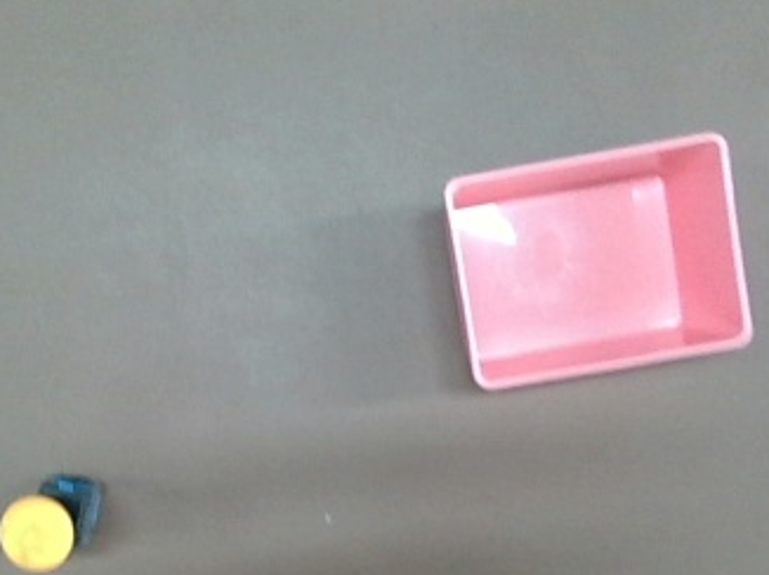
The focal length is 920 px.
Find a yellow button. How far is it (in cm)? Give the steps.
Location: (34, 526)
Edges: (37, 496), (37, 571)
Span in pixels = 571 - 496 = 75 px
True span ≈ 3.9 cm
Depth = focal length * true span / span in pixels = 920 * 3.9 / 75 = 47.8 cm
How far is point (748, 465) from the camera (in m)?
0.541
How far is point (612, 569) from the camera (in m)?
0.550
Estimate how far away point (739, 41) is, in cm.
51.9
